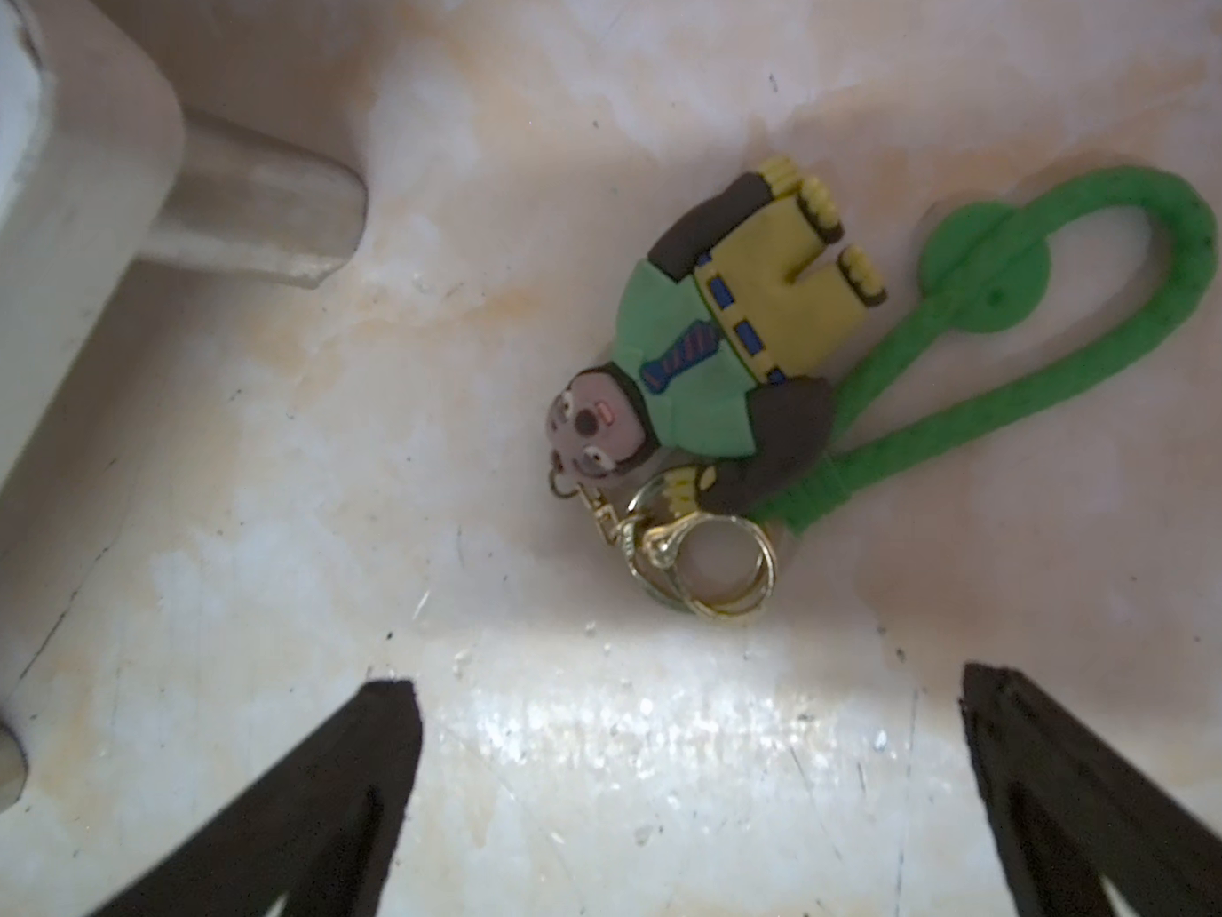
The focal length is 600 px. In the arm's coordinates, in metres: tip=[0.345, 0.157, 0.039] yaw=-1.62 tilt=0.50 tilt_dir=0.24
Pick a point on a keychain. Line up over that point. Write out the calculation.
Keychain: at (715, 358)
Going straight down, the gripper lands at: (712, 648)
Offset right in the picture ~ 0.003 m
Offset up in the picture ~ 0.055 m
Picture right, in the arm's axes = (cos(yaw), sin(yaw)) = (cos(-1.62), sin(-1.62)) = (-0.049, -0.999)
Picture up, in the arm's axes = (-sin(yaw), cos(yaw)) = (0.999, -0.049)
Move = offset right * picture right + offset up * picture up = 0.003 * (-0.049, -0.999) + 0.055 * (0.999, -0.049) = (0.055, -0.006) m
Target = tip + move = (0.345, 0.157) + (0.055, -0.006) = (0.400, 0.151) m
Distance to move = sqrt(0.055**2 + (-0.006)**2) = 0.055 m
Lined up already (within 0.02 m)? 0.055 >= 0.02, so no
